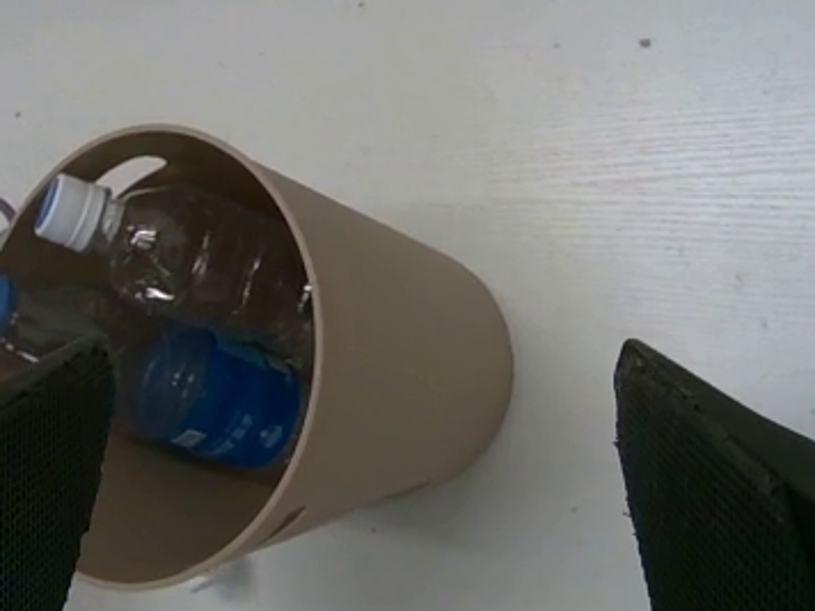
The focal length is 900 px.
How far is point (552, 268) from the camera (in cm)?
54.8
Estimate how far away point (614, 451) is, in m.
0.52
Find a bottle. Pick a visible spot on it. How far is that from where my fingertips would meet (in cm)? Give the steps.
Where the fingertips would meet: at (363, 356), depth ≈ 14.9 cm
Bottle: at (195, 255), depth ≈ 40.9 cm
Forward = object depth − fingertip depth = 40.9 − 14.9 = 26.0 cm
Right of the fingertips ≈ -8.7 cm
Down from the fingertips ≈ -1.7 cm
Total distance = √(forward² + right² + down²) = √(26.0² + (-8.7)² + (-1.7)²) = 27.5 cm
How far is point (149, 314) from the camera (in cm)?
43.3
